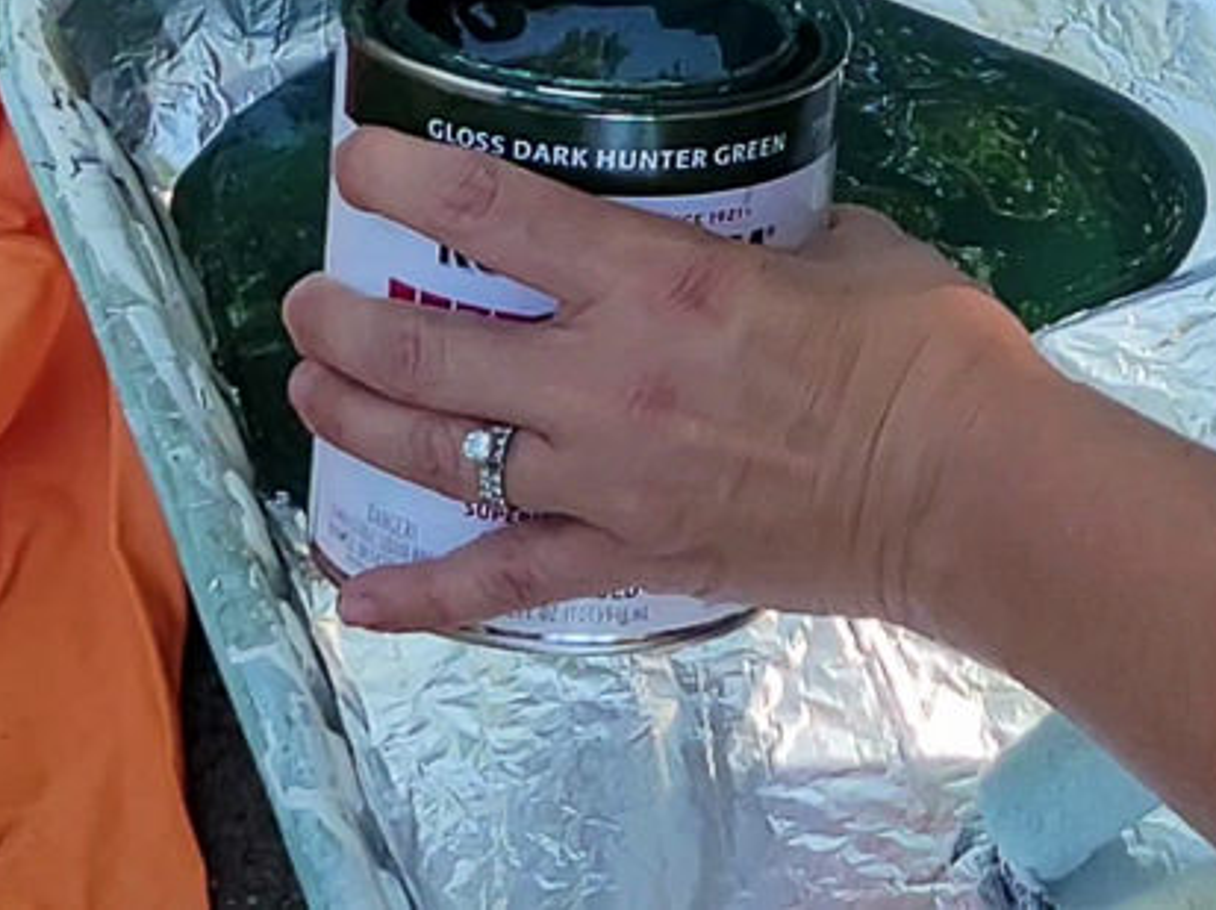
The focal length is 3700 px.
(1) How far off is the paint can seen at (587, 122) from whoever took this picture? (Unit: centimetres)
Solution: Around 66.9 centimetres.
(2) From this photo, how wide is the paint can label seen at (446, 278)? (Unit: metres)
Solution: Around 0.102 metres.
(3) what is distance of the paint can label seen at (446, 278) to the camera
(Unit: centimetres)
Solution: Around 69.6 centimetres.
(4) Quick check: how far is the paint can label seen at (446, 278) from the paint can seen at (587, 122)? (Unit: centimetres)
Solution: Around 4.8 centimetres.
